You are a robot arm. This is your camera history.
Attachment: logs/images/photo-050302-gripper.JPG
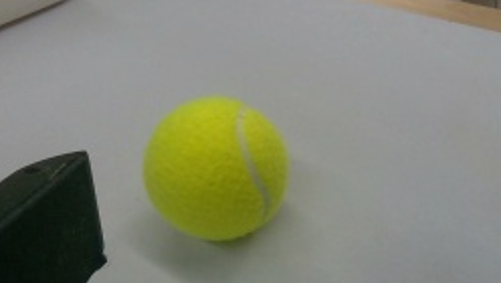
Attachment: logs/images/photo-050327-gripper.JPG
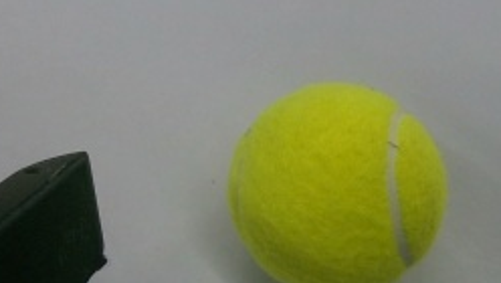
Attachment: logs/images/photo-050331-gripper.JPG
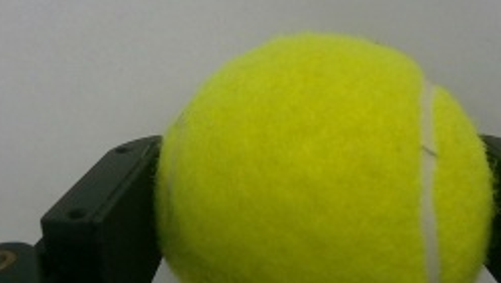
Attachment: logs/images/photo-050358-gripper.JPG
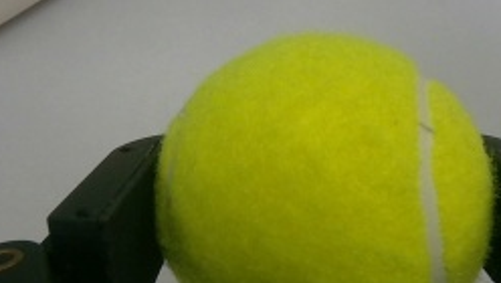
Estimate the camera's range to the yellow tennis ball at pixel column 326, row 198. 6.6 cm
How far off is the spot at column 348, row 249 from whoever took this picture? 6.5 cm
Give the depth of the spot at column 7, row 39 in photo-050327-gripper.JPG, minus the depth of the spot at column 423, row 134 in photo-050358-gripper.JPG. 17.0 cm
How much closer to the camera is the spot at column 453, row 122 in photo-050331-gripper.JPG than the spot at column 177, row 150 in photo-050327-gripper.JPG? 11.8 cm
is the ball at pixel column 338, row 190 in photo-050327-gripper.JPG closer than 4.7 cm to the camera No
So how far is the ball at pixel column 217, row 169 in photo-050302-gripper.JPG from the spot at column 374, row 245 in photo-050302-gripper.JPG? 8.7 cm
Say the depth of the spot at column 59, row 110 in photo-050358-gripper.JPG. 23.4 cm
